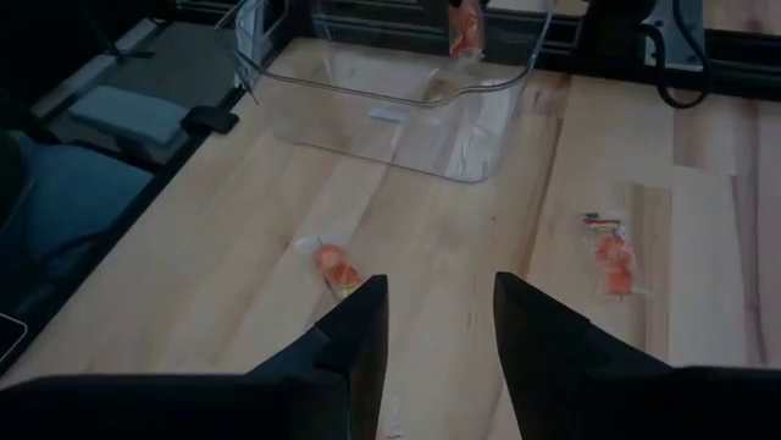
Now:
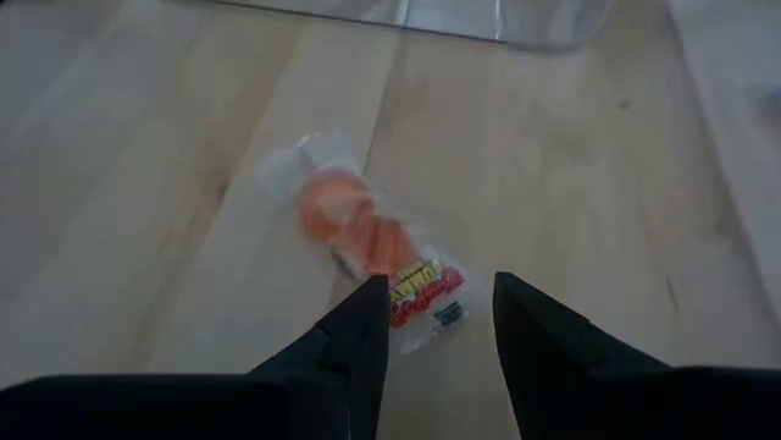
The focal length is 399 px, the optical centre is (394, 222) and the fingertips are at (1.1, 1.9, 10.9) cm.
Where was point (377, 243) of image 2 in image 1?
[342, 279]
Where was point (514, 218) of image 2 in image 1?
[408, 275]
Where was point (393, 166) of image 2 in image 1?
[360, 244]
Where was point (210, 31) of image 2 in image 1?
[292, 160]
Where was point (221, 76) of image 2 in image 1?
[292, 187]
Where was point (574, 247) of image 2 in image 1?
[430, 294]
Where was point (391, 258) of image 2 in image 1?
[348, 284]
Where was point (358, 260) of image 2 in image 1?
[335, 284]
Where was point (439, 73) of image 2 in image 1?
[400, 194]
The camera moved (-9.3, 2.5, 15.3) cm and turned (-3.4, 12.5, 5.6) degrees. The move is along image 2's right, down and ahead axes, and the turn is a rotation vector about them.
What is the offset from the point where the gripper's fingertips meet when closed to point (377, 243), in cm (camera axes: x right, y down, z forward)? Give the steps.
Same point in image 1: (342, 279)
Lens distortion: small
Without the rotation = (342, 279) rotated by (3.4, -12.5, -5.6) degrees = (255, 267)
Parallax in x = 255 - 377 = -122 px
Pixels from centre = 255 - 394 = -139 px
Depth = (focal length × move right - pixels from centre × move ahead) / parallax = (399 × (-9.3) - (-139) × 15.3) / (-122) = (-3710.7 - (-2126.7)) / (-122) = -1584 / (-122) = 13.0 cm
Right of the camera = (x - centre x) × depth / focal length = (377 - 394) × 13.0 / 399 = -0.6 cm
Down from the camera = (y - centre y) × depth / focal length = (243 - 222) × 13.0 / 399 = 0.7 cm
Offset = (right, down, depth) - fingertips = (-0.6, 0.7, 13.0) - (1.1, 1.9, 10.9) = (-1.7, -1.2, 2.1) cm
Between the fingers? no
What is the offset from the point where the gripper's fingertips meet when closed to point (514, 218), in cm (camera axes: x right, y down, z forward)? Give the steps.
Same point in image 1: (408, 275)
Lens distortion: small
Without the rotation = (408, 275) rotated by (3.4, -12.5, -5.6) degrees = (324, 254)
Parallax in x = 324 - 514 = -190 px
Pixels from centre = 324 - 394 = -70 px
Depth = (focal length × move right - pixels from centre × move ahead) / parallax = (399 × (-9.3) - (-70) × 15.3) / (-190) = (-3710.7 - (-1071)) / (-190) = -2639.7 / (-190) = 13.9 cm
Right of the camera = (x - centre x) × depth / focal length = (514 - 394) × 13.9 / 399 = 4.2 cm
Down from the camera = (y - centre y) × depth / focal length = (218 - 222) × 13.9 / 399 = -0.1 cm
Offset = (right, down, depth) - fingertips = (4.2, -0.1, 13.9) - (1.1, 1.9, 10.9) = (3.1, -2.0, 3.0) cm
Between the fingers? no
